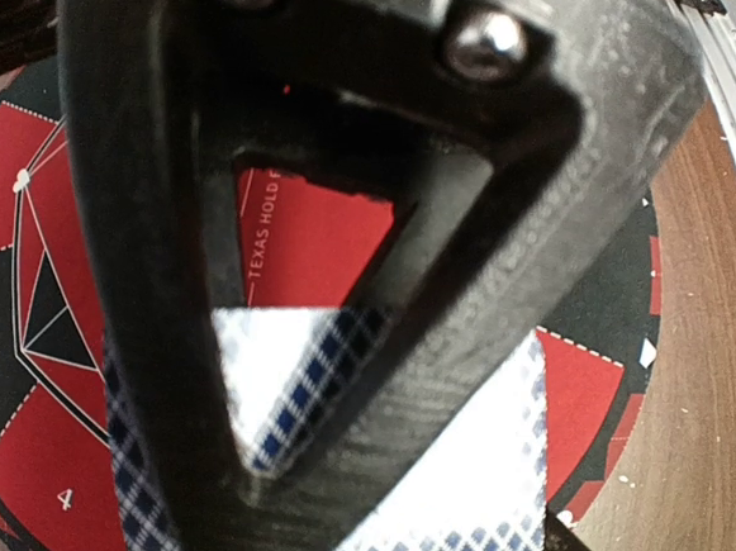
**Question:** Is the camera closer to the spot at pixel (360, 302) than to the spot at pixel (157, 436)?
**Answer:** no

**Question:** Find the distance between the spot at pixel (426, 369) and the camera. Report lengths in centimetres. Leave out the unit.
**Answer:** 4.0

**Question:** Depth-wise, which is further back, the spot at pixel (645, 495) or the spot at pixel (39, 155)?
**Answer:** spot at pixel (39, 155)

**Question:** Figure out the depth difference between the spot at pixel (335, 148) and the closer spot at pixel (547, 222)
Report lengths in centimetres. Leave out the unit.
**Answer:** 4.4

